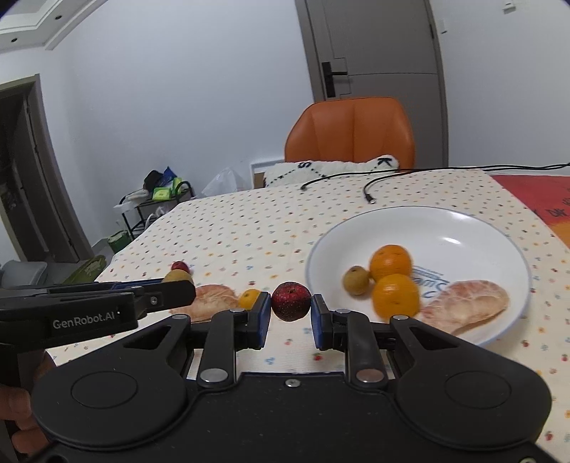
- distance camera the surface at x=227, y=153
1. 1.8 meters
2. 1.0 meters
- 1.
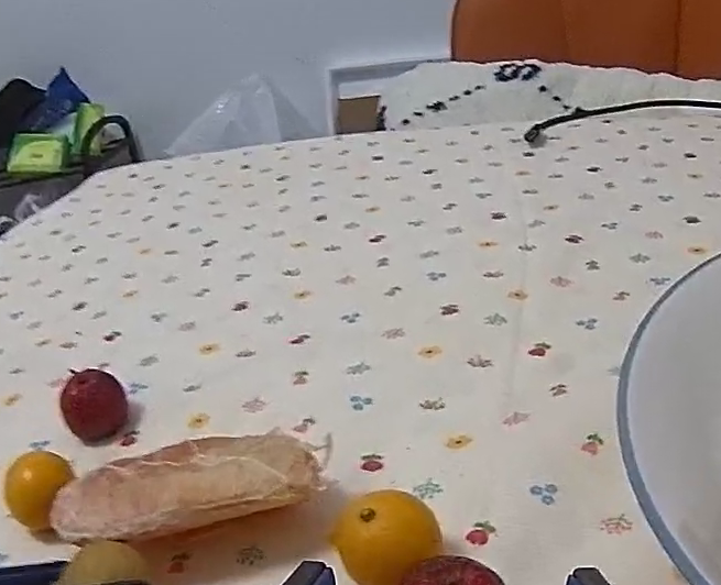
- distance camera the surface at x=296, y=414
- 0.3 meters.
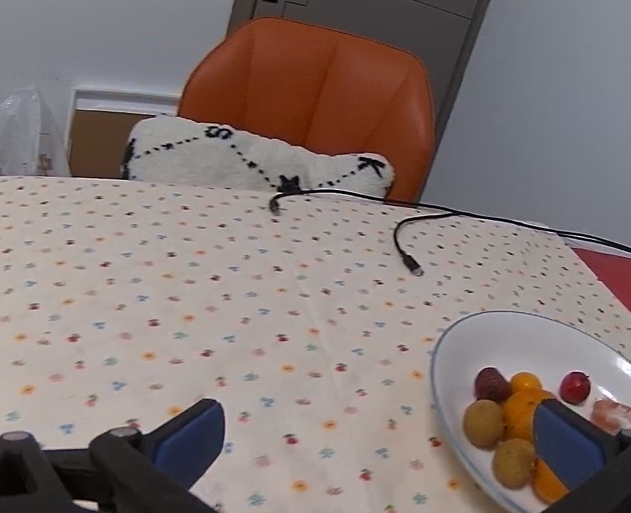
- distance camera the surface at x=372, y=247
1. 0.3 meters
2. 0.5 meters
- 2.
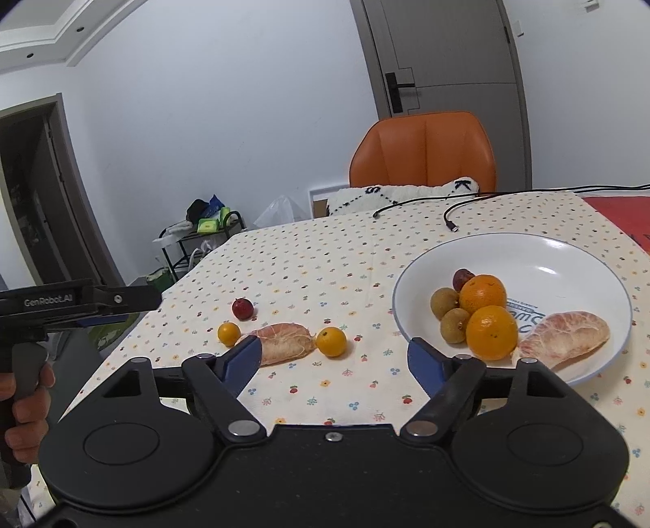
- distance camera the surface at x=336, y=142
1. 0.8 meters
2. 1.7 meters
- 2.
